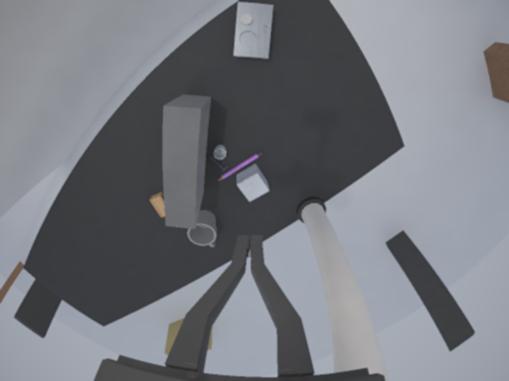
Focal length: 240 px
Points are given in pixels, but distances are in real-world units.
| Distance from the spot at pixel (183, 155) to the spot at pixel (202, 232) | 33.1 centimeters |
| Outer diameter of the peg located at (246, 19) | 2.3 centimeters |
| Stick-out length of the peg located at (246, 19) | 1.1 centimeters |
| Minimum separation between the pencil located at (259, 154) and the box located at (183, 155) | 3.5 centimeters |
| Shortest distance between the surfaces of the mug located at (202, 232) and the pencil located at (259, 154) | 10.3 centimeters |
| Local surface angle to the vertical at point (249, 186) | 89° |
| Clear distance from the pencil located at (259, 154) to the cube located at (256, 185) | 1.1 centimeters |
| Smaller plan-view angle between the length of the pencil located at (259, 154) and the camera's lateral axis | 33° |
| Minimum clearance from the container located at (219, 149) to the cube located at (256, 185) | 6.5 centimeters |
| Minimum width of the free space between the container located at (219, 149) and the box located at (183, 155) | 2.1 centimeters |
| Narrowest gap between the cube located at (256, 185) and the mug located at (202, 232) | 12.3 centimeters |
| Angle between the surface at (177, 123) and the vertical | 90° |
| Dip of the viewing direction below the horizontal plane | 60° |
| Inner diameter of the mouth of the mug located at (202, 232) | 7.1 centimeters |
